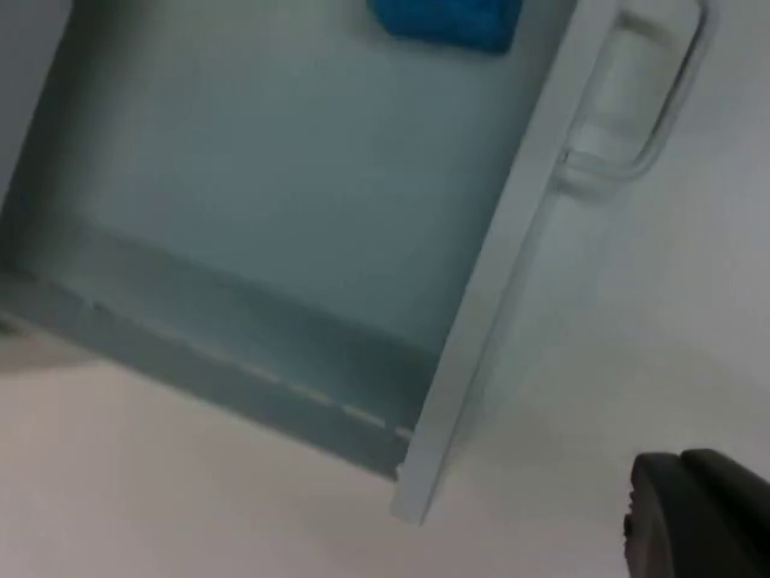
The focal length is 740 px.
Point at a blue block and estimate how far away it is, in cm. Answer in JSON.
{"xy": [483, 24], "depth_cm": 26.0}
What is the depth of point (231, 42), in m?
0.339
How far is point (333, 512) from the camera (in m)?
0.323
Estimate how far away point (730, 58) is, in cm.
27.3
